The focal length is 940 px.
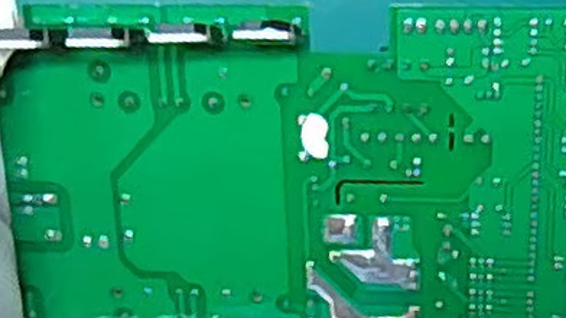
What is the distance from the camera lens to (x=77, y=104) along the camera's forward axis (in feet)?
0.961

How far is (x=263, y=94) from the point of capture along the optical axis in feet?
0.918

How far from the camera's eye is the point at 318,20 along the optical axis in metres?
0.367

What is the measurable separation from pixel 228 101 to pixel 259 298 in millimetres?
62

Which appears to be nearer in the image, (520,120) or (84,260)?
(520,120)

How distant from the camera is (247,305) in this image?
0.300m

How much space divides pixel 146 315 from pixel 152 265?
0.018 meters

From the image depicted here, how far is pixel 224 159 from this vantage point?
288 mm

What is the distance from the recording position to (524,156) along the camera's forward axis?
26.8 cm

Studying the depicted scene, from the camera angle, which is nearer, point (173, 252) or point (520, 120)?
point (520, 120)

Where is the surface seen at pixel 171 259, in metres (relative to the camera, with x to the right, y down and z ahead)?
(-0.034, 0.031, 0.300)

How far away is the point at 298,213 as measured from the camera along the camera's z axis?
287 millimetres

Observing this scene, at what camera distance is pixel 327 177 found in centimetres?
28.2

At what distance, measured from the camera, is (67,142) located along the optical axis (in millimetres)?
297

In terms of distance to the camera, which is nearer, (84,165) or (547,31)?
(547,31)

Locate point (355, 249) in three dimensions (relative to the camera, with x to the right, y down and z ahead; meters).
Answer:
(0.022, 0.028, 0.287)

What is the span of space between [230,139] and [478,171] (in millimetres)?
74

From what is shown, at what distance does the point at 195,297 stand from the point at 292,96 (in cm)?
7.3

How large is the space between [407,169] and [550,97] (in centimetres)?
4.7

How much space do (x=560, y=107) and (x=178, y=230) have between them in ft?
0.401

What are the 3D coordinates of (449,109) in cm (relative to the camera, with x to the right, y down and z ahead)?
(4.8, -1.4, 27.0)
